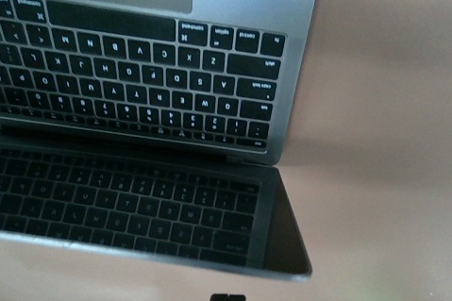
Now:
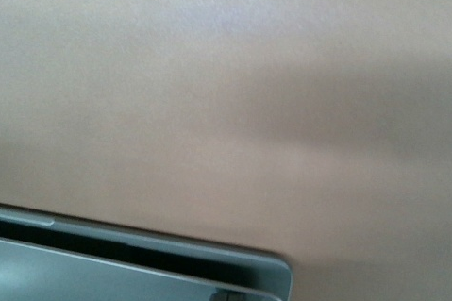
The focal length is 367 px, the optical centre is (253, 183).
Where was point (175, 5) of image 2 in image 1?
out of view
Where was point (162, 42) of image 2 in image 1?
out of view
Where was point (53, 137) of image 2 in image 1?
out of view
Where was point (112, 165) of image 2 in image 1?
out of view
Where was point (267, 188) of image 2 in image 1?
out of view
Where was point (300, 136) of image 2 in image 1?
out of view
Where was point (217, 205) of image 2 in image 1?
out of view
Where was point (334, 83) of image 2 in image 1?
out of view
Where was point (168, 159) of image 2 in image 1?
out of view
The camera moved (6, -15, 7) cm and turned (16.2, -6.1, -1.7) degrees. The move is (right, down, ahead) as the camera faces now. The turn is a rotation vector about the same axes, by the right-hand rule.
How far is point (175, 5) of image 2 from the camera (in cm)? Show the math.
Same point in image 1: out of view, so can't triangulate
Depth by eye ≈ 14.6 cm
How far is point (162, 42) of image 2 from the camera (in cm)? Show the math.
Same point in image 1: out of view, so can't triangulate
Depth by eye ≈ 15.2 cm
